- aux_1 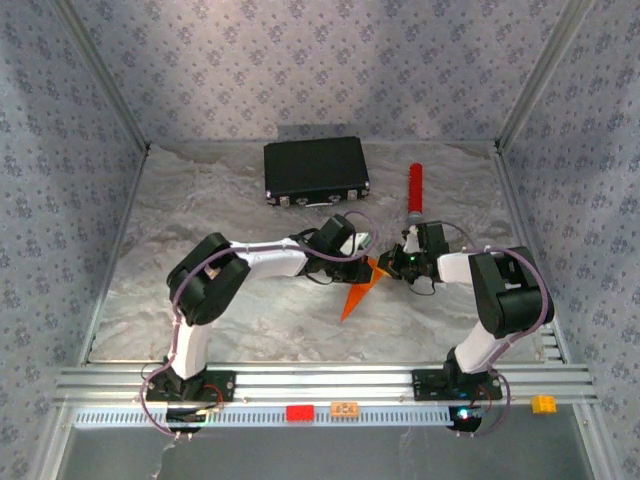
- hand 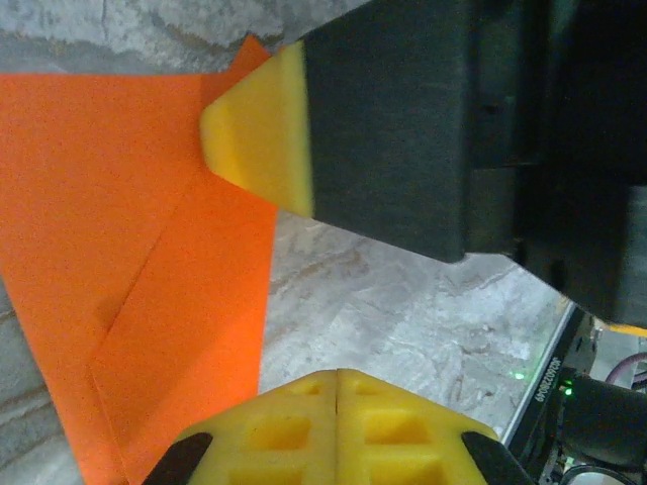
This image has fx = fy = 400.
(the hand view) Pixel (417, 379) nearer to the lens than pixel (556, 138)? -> no
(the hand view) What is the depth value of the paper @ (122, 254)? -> around 3.8 inches
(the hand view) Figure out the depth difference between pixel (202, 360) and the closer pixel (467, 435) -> around 2.0 inches
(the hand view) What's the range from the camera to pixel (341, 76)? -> around 3.0 inches
